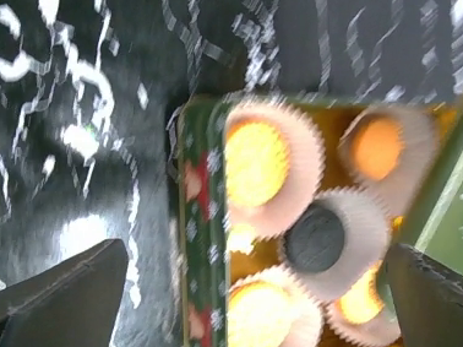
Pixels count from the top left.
the orange cookie @ (x=376, y=141) width (real)	0.042 meters
range to the orange cookie @ (x=376, y=141)	0.319 meters
